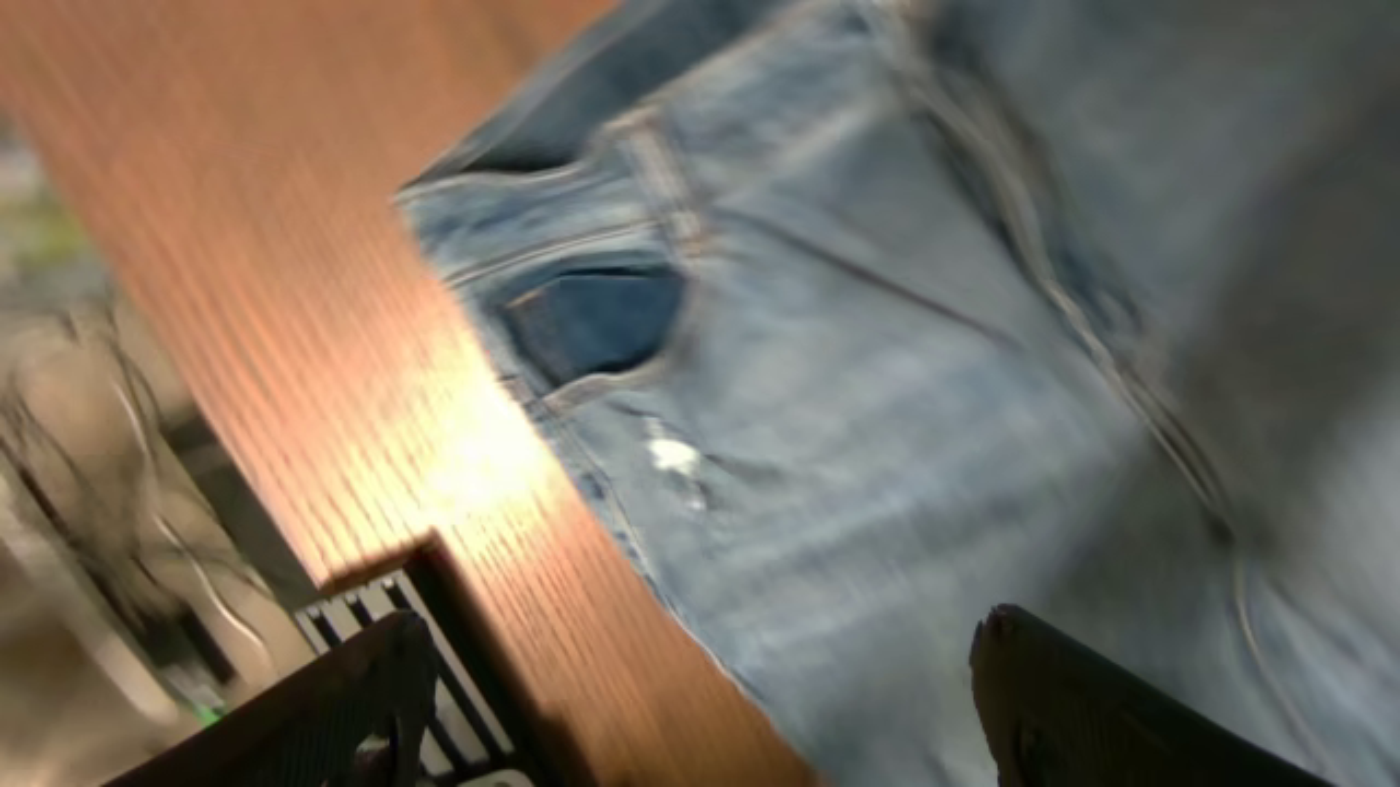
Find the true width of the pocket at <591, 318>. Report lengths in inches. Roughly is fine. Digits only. 2
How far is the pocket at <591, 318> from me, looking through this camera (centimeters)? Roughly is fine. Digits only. 29
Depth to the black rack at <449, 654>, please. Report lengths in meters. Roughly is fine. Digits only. 0.32
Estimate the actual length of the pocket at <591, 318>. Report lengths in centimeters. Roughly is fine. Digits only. 7
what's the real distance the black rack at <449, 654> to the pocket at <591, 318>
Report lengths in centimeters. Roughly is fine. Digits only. 17
